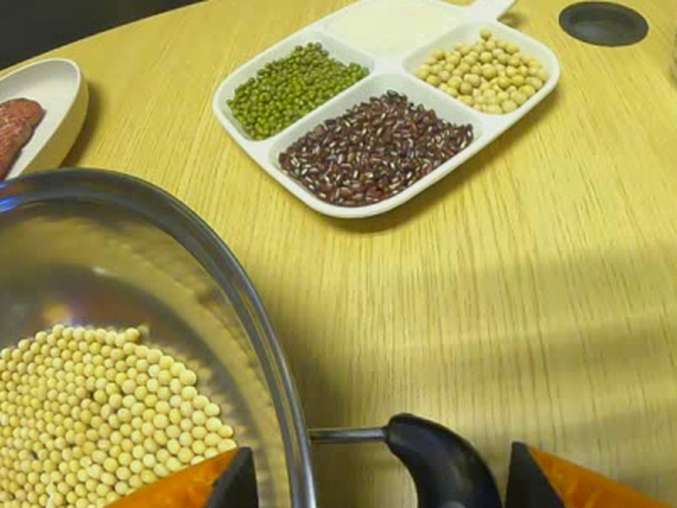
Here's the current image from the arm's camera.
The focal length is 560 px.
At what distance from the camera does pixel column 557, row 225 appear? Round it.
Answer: approximately 21 cm
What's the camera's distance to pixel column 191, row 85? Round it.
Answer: approximately 36 cm
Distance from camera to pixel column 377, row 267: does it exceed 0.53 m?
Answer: no
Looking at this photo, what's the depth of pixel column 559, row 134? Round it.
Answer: approximately 24 cm
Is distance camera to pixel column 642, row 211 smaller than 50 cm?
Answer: yes
